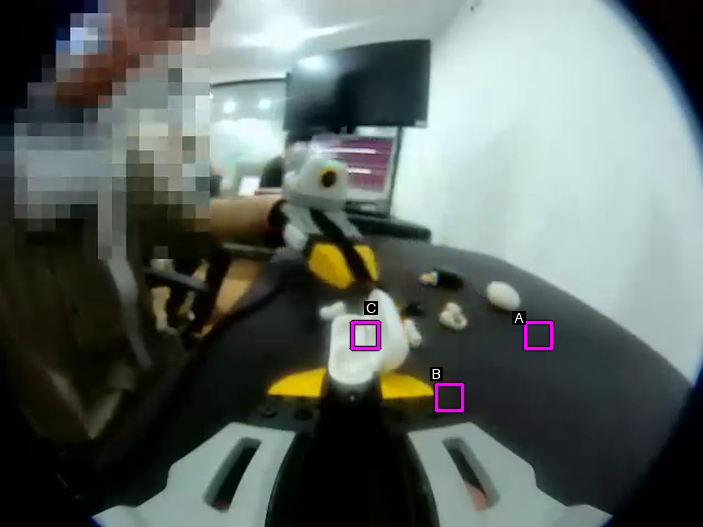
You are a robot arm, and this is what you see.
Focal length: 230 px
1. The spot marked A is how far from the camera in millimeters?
199
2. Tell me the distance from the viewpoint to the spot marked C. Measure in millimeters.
122
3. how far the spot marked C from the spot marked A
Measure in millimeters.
230
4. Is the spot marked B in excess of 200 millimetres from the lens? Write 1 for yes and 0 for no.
0
